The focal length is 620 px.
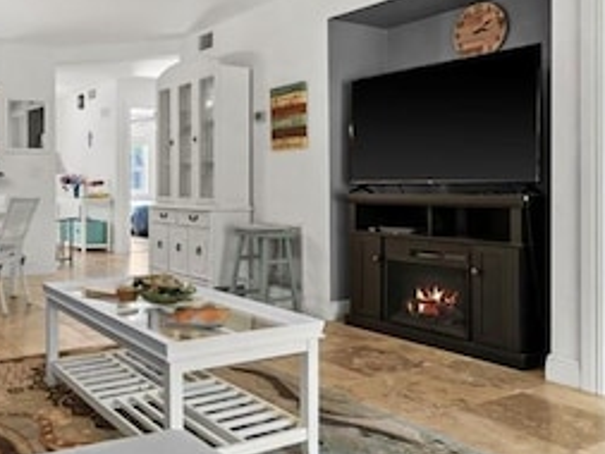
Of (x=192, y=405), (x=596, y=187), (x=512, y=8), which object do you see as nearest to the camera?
(x=192, y=405)

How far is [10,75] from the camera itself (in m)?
5.61

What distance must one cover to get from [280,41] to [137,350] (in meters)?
3.36

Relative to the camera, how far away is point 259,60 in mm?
5020

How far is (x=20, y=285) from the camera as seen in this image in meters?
4.74

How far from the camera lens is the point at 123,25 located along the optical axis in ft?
17.3

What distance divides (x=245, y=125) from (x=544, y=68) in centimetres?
214

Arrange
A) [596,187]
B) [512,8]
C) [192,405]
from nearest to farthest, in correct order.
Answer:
[192,405]
[596,187]
[512,8]

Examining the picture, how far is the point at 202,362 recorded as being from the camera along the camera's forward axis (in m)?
1.92

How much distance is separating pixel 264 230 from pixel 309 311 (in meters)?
0.67

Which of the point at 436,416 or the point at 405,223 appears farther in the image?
the point at 405,223

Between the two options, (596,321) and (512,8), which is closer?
(596,321)

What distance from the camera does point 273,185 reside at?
194 inches

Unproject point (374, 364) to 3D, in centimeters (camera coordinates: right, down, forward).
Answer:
(32, 70, 345)

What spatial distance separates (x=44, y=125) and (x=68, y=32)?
1.00 meters

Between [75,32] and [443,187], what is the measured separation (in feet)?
11.8

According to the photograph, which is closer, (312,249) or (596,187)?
(596,187)

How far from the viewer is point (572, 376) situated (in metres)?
3.30

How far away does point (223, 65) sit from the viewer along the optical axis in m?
4.97

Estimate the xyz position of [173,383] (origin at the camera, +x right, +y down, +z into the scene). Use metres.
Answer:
(-0.40, 0.47, 1.86)

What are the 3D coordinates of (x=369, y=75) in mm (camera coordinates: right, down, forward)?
(428, -1110, 4667)

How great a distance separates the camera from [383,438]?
7.99 feet

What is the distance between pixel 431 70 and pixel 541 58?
63 cm
